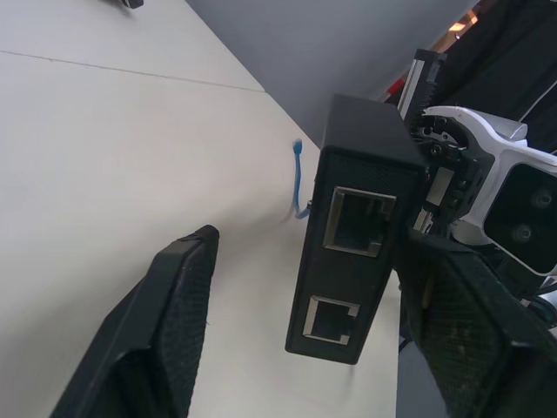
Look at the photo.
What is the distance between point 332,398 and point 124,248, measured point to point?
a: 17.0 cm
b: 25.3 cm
a
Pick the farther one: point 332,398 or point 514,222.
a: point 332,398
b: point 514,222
a
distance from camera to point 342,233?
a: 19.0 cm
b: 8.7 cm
b
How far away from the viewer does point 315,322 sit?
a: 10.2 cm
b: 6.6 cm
a
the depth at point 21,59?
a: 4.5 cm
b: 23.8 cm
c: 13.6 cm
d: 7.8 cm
b
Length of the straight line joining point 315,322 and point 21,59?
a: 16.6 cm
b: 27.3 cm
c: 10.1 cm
b
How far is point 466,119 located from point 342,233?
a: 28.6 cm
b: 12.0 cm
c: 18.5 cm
b
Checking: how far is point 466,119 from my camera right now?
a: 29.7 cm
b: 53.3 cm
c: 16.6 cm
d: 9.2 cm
c
